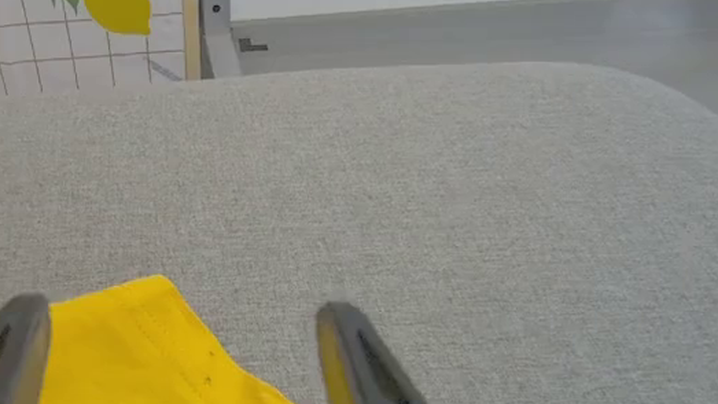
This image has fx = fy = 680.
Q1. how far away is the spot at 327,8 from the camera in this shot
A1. ~1.053 meters

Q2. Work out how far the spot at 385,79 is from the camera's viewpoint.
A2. ~0.416 meters

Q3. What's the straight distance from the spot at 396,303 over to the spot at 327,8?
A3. ~0.843 meters

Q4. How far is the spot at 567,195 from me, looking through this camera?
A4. ~0.357 meters

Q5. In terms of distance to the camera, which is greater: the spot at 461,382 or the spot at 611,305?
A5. the spot at 611,305

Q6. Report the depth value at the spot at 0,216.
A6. ~0.266 meters

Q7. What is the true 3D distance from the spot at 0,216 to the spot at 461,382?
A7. ~0.197 meters

